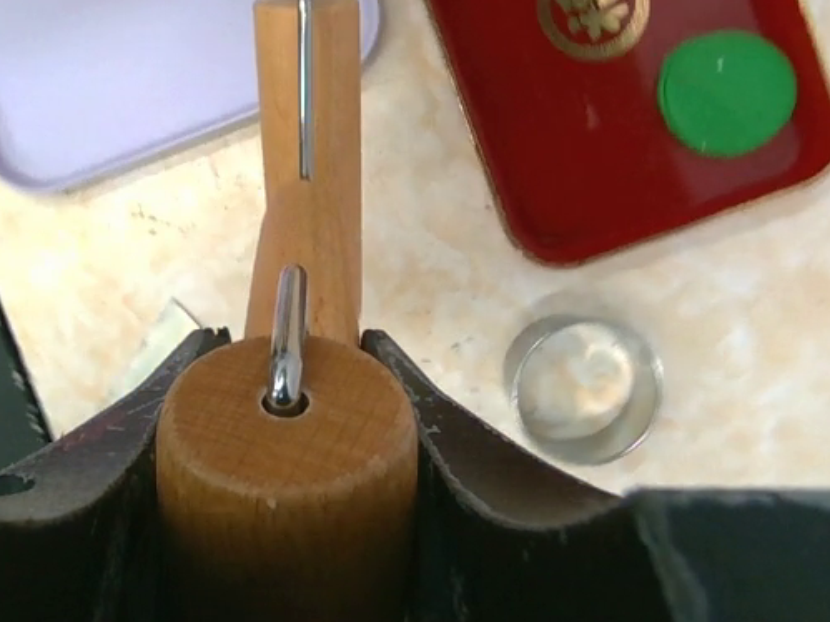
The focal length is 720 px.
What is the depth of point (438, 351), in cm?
37.6
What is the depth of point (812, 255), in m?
0.362
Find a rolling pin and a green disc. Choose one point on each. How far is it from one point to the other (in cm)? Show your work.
Rolling pin: at (283, 434), depth ≈ 7.5 cm
Green disc: at (724, 75), depth ≈ 35.2 cm
Offset in the image plane ≈ 23.2 cm
Depth offset = 35.2 − 7.5 = 27.7 cm
Distance = √(offset in the image plane² + depth offset²) = √(23.2² + 27.7²) = 36.1 cm
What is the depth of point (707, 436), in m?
0.368
